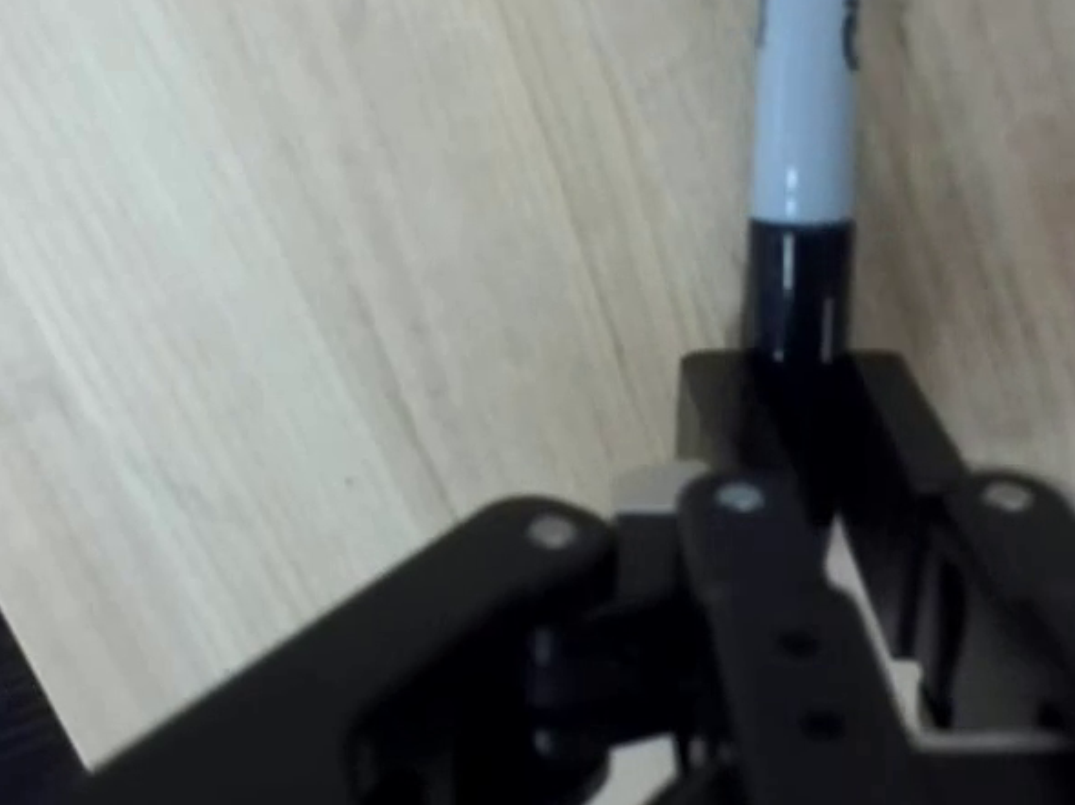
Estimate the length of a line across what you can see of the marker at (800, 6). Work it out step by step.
Real size ≈ 1.1 cm
Edge pixels: (760, 5), (855, 9)
Size in pixels = √((855 − 760)² + (9 − 5)²) = 95 px
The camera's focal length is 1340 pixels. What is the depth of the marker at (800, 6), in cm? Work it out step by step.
Distance from the camera = focal length × real size / size in pixels = 1340 × 1.1 / 95 = 15.5 cm
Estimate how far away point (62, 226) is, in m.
0.179
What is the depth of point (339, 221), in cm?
17.7
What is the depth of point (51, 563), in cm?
19.1
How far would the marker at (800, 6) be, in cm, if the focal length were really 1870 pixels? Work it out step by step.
Distance from the camera = focal length × real size / size in pixels = 1870 × 1.1 / 95 = 21.7 cm
